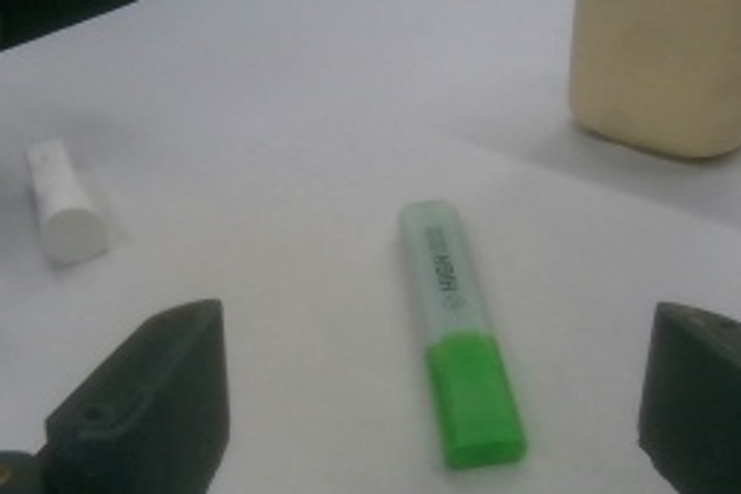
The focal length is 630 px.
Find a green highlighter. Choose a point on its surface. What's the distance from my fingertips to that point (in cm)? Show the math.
Where the fingertips would meet: at (426, 345), depth ≈ 11.2 cm
Green highlighter: at (475, 399), depth ≈ 18.5 cm
Forward = object depth − fingertip depth = 18.5 − 11.2 = 7.3 cm
Right of the fingertips ≈ 2.0 cm
Down from the fingertips ≈ 2.1 cm
Straight-line distance = √(forward² + right² + down²) = √(7.3² + 2.0² + 2.1²) = 7.9 cm
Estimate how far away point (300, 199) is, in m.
0.30
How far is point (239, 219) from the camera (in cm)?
29.0
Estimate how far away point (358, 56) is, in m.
0.41
